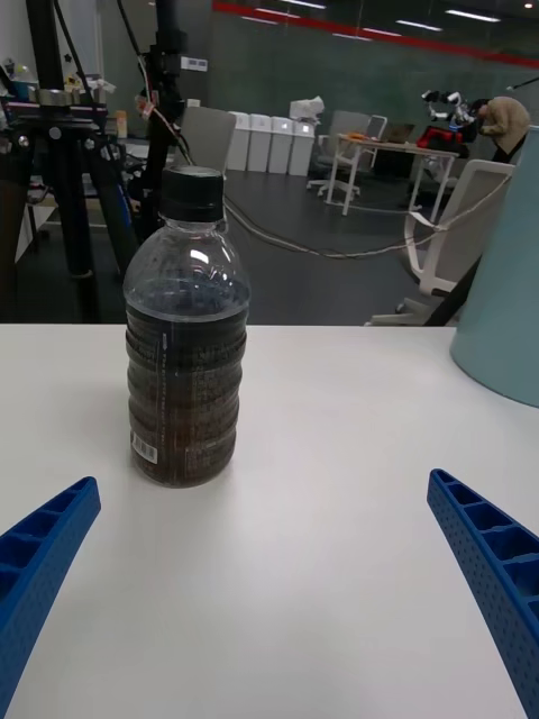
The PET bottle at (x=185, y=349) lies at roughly 23 centimetres from the camera.
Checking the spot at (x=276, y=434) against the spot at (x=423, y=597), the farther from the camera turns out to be the spot at (x=276, y=434).
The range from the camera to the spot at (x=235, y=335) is 24 centimetres.
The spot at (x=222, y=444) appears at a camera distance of 28 centimetres.
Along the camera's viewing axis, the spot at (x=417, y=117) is 655 centimetres out.
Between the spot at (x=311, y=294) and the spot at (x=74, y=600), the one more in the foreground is the spot at (x=74, y=600).
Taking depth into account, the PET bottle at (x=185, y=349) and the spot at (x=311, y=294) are 257 centimetres apart.
